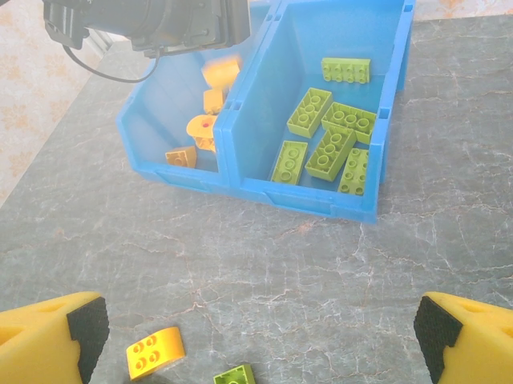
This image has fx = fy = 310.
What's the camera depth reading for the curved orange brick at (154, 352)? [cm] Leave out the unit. 32.2
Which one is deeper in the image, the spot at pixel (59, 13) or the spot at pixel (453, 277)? spot at pixel (453, 277)
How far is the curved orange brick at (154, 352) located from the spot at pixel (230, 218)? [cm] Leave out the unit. 16.7
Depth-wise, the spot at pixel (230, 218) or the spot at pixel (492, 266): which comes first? spot at pixel (492, 266)
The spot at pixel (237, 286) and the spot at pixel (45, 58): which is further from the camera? spot at pixel (45, 58)
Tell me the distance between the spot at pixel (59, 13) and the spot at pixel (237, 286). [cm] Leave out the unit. 28.8
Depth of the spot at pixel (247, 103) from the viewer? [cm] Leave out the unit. 32.6
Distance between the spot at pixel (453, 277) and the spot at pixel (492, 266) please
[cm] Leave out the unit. 3.5
